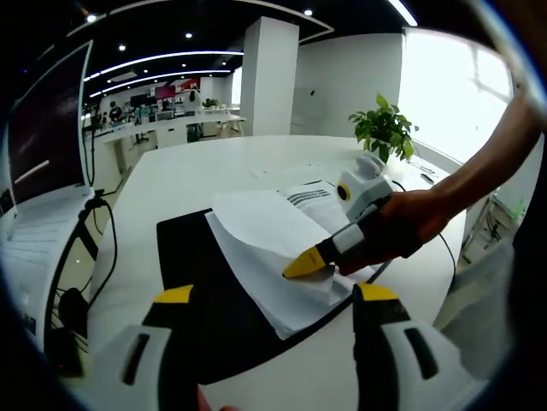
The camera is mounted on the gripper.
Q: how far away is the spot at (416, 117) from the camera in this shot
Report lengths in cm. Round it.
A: 163 centimeters
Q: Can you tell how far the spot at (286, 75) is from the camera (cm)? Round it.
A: 243 centimeters
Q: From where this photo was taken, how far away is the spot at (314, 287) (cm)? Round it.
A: 20 centimeters
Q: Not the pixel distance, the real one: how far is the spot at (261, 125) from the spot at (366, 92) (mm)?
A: 1783 millimeters
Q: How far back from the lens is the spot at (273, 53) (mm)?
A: 2098 millimeters
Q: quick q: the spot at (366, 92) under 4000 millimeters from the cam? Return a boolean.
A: true
